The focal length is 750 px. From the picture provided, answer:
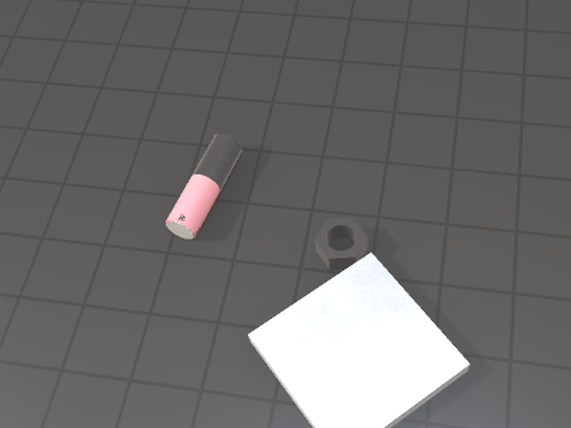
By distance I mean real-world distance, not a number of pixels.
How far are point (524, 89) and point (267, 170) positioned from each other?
0.130m

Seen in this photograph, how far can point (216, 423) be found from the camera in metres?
0.289

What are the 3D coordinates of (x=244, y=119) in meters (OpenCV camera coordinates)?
(-0.020, -0.045, 0.369)

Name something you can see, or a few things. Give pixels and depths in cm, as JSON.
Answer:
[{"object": "tile", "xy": [357, 356], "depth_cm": 29.0}, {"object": "battery", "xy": [204, 186], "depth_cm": 33.3}, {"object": "nut", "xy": [340, 231], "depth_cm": 32.4}]

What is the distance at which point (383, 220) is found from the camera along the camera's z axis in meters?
0.330

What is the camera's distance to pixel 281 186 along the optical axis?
13.60 inches

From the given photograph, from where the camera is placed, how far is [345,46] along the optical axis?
1.272 ft

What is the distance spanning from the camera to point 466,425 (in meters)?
0.278

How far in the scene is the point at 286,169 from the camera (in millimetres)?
350

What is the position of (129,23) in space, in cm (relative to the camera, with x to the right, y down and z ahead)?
(-8.3, -10.2, 41.2)

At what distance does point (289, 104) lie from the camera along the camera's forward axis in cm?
37.1

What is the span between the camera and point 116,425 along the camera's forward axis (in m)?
0.292
